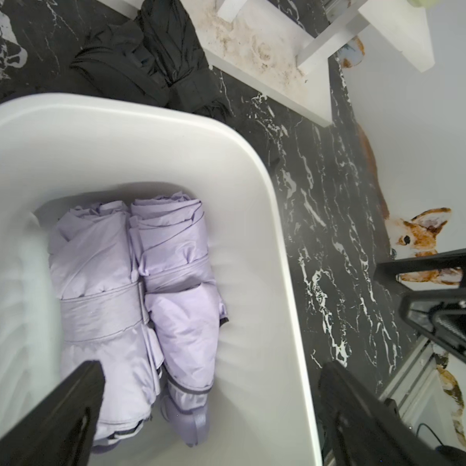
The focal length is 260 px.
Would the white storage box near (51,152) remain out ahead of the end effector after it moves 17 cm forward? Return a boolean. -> False
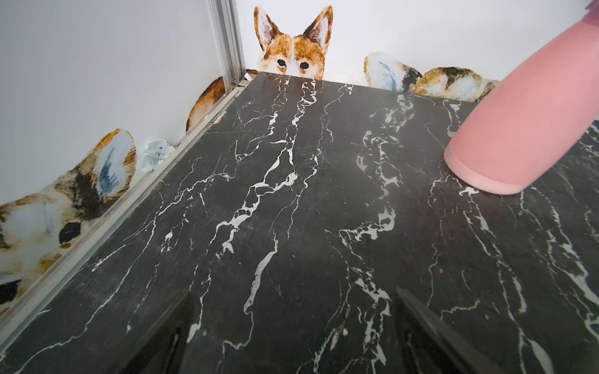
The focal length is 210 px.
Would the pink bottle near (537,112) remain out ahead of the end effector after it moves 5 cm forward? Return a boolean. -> True
